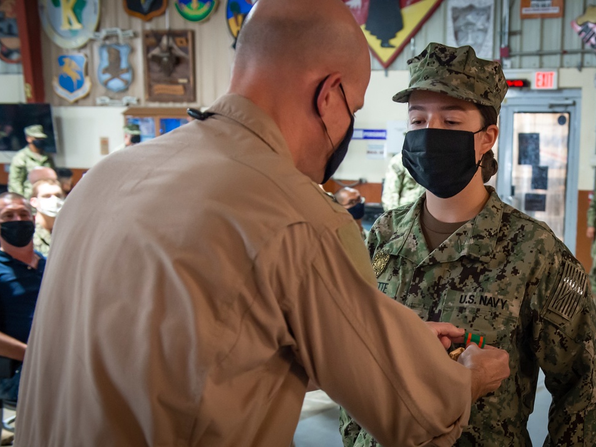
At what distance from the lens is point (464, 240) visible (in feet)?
5.35

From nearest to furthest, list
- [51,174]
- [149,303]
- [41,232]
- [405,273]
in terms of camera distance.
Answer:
[149,303], [405,273], [41,232], [51,174]

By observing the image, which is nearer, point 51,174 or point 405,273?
point 405,273

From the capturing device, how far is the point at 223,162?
95cm

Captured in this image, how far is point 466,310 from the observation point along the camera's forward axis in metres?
1.56

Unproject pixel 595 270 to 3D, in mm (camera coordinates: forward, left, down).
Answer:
(6623, -3302, 517)

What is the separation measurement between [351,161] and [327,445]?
5139 millimetres

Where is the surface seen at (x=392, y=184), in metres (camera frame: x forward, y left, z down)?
(6.08, -0.96, -0.40)

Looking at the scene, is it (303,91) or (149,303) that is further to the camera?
(303,91)

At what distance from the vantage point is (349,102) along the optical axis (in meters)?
1.12

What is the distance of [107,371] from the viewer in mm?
916

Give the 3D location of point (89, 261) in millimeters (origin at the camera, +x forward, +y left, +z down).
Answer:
(951, 331, 60)

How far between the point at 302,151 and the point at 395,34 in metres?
7.19

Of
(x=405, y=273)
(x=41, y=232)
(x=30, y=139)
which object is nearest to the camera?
(x=405, y=273)

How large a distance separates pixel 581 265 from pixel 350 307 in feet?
3.21

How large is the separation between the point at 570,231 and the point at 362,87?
22.8ft

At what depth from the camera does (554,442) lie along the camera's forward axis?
1.53 meters

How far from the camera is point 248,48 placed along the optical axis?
3.61 feet

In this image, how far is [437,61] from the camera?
67.2 inches

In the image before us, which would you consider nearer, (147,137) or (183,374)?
(183,374)

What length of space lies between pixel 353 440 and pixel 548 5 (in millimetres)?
6849

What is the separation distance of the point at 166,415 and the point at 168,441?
0.04 metres

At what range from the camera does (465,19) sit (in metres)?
7.48
